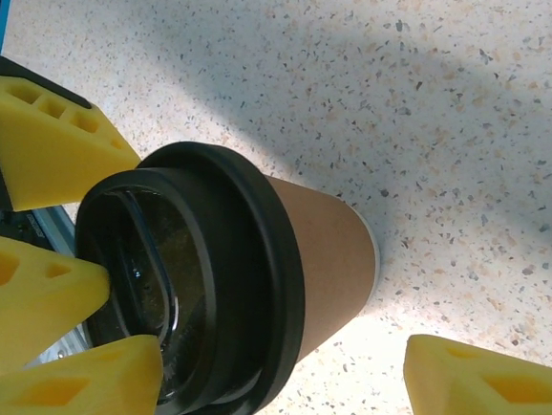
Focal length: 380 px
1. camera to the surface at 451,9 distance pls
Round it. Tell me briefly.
Close to 15 cm.
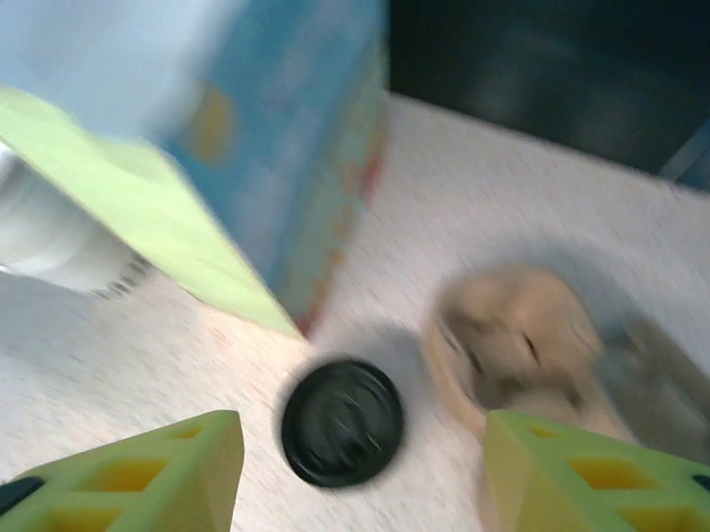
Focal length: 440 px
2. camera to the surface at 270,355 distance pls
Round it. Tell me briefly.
Close to 38 cm.
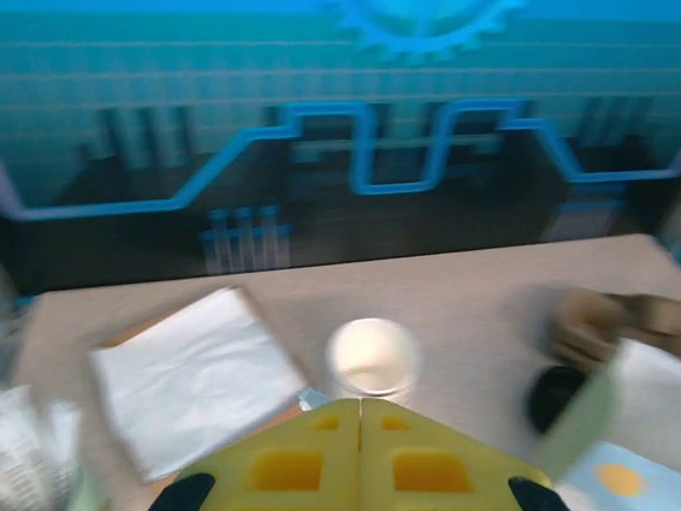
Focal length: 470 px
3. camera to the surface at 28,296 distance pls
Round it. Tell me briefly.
Close to 73 cm.
